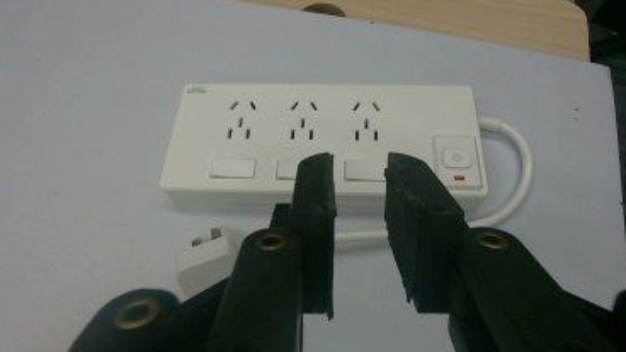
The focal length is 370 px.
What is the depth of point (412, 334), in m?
0.219
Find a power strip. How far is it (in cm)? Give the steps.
Location: (250, 128)
Endpoints: (170, 141), (481, 148)
Span in pixels = √((481 - 170)² + (148 - 141)²) = 311 px
True span ≈ 21.1 cm
Depth = focal length · true span / span in pixels = 370 · 21.1 / 311 = 25.1 cm
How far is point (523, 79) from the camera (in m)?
0.297
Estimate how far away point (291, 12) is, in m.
0.340
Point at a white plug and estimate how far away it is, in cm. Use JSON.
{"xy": [204, 262], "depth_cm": 20.6}
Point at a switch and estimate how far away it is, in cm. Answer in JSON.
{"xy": [230, 167], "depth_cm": 24.5}
